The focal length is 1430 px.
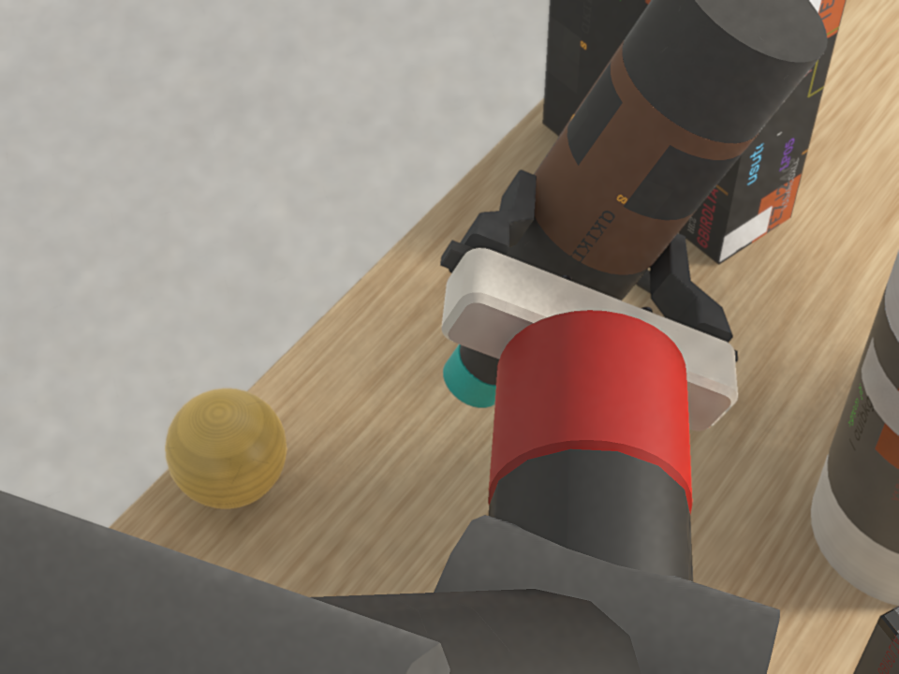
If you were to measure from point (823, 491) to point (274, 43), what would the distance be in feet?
5.183

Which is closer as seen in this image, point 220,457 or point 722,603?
point 722,603

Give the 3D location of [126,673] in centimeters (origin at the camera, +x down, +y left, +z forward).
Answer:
(5.3, 5.1, 22.8)

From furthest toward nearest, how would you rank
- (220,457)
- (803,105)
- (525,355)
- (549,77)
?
(549,77), (803,105), (220,457), (525,355)

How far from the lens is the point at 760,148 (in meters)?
0.730

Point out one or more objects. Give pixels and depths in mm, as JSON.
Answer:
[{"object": "bottle", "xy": [654, 145], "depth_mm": 513}]

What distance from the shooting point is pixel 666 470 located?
1.516 feet

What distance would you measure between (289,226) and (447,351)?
114.1 cm

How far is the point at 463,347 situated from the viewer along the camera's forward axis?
638mm

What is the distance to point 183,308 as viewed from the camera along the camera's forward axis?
5.814 ft

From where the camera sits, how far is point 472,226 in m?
0.534

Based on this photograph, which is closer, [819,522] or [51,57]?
[819,522]

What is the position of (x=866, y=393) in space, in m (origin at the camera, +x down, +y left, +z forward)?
(0.023, -0.171, 0.589)

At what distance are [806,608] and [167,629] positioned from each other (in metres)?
0.472

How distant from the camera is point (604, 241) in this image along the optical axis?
54.7 centimetres

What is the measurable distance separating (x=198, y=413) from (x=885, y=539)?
0.311m

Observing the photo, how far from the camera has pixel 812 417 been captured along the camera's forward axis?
28.35 inches

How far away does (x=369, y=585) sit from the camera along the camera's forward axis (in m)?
0.661
